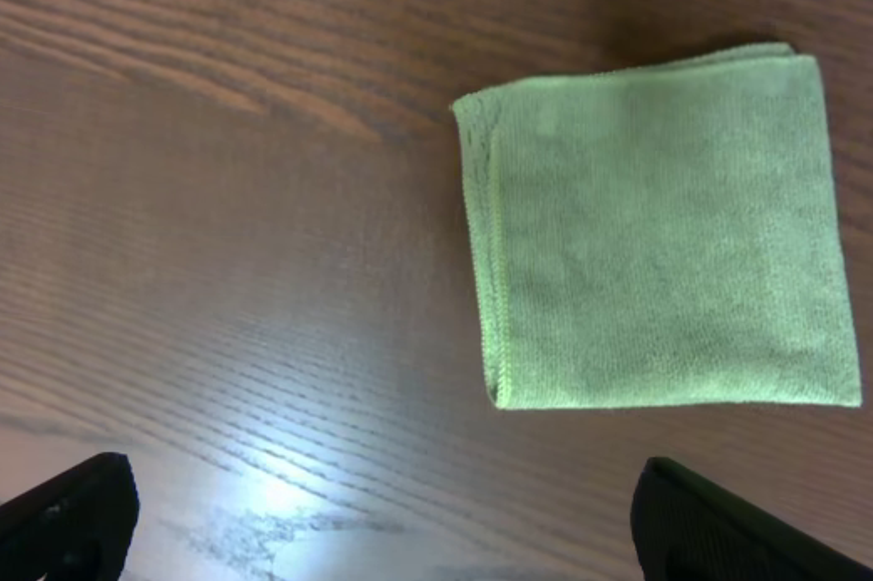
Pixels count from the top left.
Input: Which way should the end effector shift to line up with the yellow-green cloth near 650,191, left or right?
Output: right
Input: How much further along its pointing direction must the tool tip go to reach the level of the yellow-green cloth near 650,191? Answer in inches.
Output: 6.4 inches
